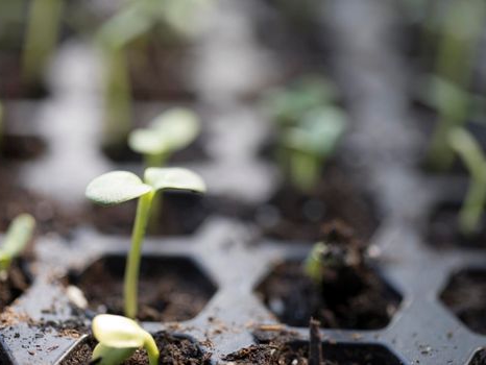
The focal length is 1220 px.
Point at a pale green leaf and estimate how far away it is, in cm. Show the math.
Pixel: (116, 188)
Opposite edges: (86, 192), (150, 187)
Size in the image = √((150 − 86)² + (192 − 187)²) = 64 px
Actual size ≈ 1.6 cm
Depth = focal length × actual size ÷ size in the image = 1220 × 1.6 ÷ 64 = 30.5 cm
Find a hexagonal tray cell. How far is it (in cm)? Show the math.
Pixel: (154, 287)
Opposite edges: (69, 282), (215, 291)
Size in the image = √((215 − 69)² + (291 − 282)²) = 146 px
Actual size ≈ 4.3 cm
Depth = focal length × actual size ÷ size in the image = 1220 × 4.3 ÷ 146 = 35.9 cm
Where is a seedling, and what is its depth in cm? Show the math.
Pixel: (145, 195)
Opposite edges: (125, 314), (149, 168)
Size in the image = √((149 − 125)² + (314 − 168)²) = 148 px
Actual size ≈ 3.8 cm
Depth = focal length × actual size ÷ size in the image = 1220 × 3.8 ÷ 148 = 31.3 cm
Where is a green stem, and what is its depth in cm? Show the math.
Pixel: (136, 256)
Opposite edges: (126, 316), (145, 194)
Size in the image = √((145 − 126)² + (316 − 194)²) = 123 px
Actual size ≈ 3.4 cm
Depth = focal length × actual size ÷ size in the image = 1220 × 3.4 ÷ 123 = 33.7 cm
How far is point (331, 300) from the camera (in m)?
0.353
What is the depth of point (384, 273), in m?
0.369
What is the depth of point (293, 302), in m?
0.355
